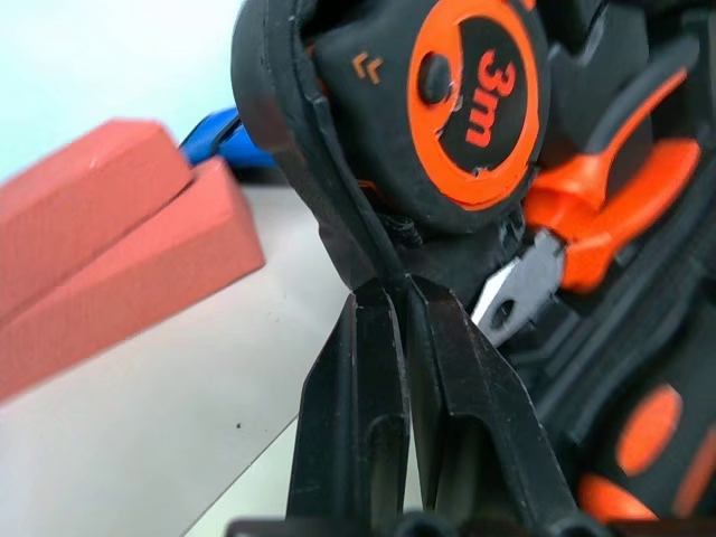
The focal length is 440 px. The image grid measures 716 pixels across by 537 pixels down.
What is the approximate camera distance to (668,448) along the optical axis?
0.358 feet

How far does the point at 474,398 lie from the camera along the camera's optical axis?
61 mm

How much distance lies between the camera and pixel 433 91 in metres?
0.08

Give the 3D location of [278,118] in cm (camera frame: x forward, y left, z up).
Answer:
(7.0, 1.3, 2.4)

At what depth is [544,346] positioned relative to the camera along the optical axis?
122 millimetres

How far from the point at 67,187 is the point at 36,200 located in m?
0.02

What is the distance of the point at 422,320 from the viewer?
75mm

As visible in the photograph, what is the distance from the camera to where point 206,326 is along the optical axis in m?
0.24

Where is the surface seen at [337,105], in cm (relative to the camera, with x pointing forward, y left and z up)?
(7.4, 0.3, 2.8)

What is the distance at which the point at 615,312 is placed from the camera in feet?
0.43

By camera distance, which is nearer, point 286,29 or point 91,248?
point 286,29

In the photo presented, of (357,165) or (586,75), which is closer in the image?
(357,165)

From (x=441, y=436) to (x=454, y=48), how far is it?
68 millimetres

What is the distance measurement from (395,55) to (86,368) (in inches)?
9.96

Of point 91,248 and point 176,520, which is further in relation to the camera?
point 91,248

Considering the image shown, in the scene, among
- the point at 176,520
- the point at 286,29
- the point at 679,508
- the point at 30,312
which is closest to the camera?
the point at 286,29

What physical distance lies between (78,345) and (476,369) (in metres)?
0.26

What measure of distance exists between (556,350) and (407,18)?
0.09 meters

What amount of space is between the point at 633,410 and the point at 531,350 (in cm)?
3.0

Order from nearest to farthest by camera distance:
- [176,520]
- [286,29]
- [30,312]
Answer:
[286,29] < [176,520] < [30,312]

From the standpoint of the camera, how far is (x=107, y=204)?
0.826ft

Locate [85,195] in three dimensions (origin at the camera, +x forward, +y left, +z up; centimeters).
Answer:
(24.4, 15.2, 4.2)

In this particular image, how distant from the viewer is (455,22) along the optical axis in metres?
0.08
